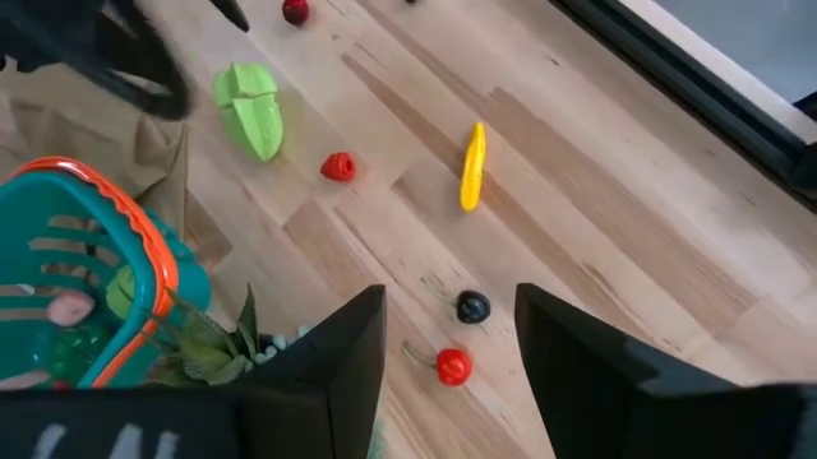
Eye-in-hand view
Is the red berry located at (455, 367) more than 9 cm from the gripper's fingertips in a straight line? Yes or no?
yes
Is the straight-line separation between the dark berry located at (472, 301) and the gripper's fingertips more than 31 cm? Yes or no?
no
